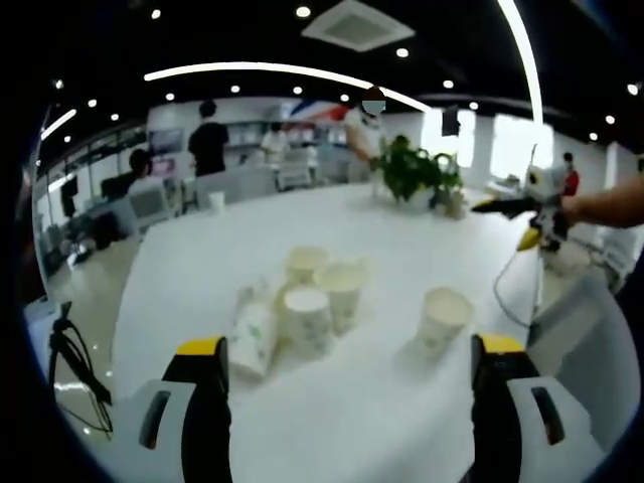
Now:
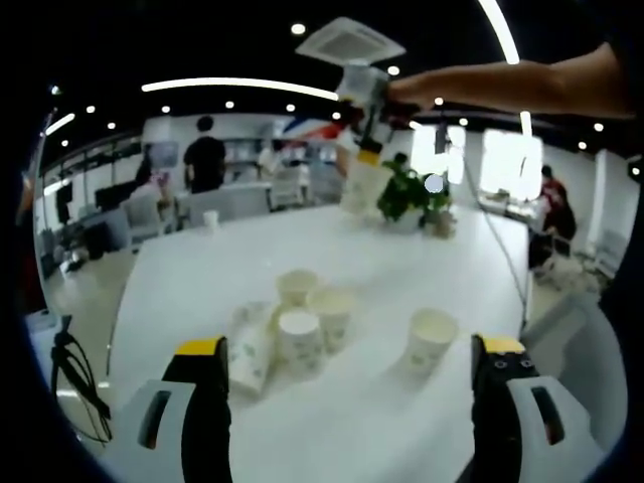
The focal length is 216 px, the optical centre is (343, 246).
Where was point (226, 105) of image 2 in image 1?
[232, 89]
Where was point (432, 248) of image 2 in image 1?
[443, 228]
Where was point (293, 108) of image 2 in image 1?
[300, 90]
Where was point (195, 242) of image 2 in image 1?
[202, 223]
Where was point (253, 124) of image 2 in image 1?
[259, 107]
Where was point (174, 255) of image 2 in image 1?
[180, 237]
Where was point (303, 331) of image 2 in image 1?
[311, 309]
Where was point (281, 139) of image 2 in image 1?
[288, 121]
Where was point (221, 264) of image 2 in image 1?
[228, 244]
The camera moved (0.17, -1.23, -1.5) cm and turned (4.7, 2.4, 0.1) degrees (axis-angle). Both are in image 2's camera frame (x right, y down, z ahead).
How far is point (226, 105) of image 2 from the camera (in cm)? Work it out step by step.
Match in image 1: (232, 89)
Lens distortion: too large to triangulate
Estimated depth: about 364.6 cm
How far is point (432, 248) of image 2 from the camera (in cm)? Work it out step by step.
Match in image 1: (443, 228)
Lens distortion: too large to triangulate
Estimated depth: about 76.0 cm
